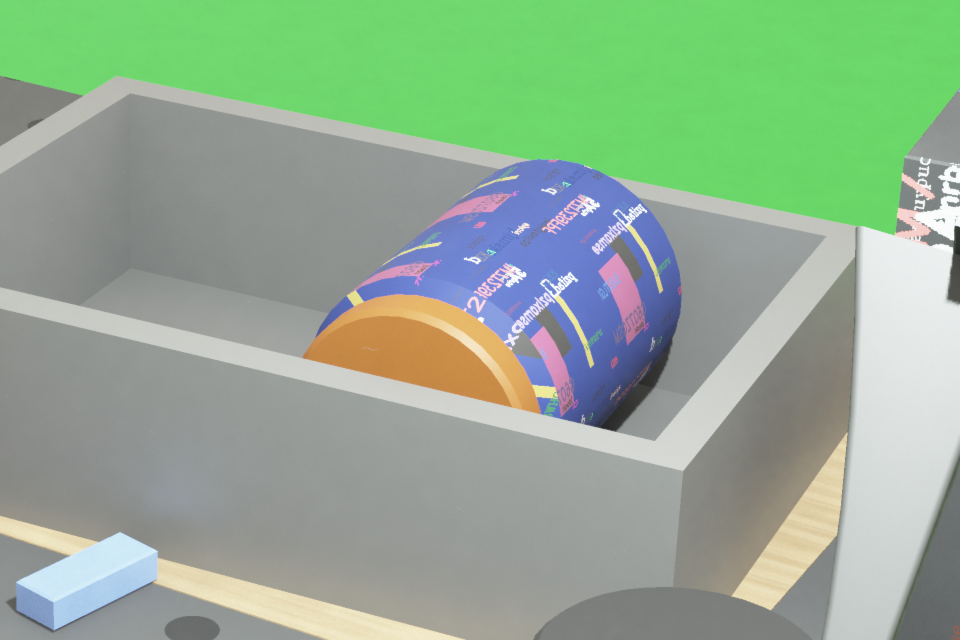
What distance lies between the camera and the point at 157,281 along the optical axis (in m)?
1.105

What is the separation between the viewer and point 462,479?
0.863m

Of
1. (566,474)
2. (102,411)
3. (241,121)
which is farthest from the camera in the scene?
(241,121)

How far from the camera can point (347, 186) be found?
1.062m

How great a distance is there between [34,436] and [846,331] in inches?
10.95

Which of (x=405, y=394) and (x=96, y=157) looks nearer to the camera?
(x=405, y=394)

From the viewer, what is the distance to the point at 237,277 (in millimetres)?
1097

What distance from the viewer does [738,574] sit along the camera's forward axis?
91.9 cm

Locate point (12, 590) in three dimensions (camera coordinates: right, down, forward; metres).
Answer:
(-0.146, 0.084, 0.900)

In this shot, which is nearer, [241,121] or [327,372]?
[327,372]

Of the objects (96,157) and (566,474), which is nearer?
(566,474)

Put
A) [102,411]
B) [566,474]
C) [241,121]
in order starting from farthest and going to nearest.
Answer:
[241,121] → [102,411] → [566,474]

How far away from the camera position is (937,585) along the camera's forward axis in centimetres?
87.3

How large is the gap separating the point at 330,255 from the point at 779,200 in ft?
8.147

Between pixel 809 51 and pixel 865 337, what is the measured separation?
11.833 feet

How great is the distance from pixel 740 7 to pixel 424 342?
3341 mm

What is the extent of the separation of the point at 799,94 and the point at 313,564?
3025 millimetres

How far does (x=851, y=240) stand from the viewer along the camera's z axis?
990 mm

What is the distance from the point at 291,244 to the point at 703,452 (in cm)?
27.9

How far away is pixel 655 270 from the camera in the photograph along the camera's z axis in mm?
980

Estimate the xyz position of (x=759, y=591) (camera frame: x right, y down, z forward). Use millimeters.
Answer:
(89, 86, 920)

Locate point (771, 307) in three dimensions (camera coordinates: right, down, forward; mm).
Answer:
(95, -4, 937)

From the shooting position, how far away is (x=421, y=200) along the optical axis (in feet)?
3.451
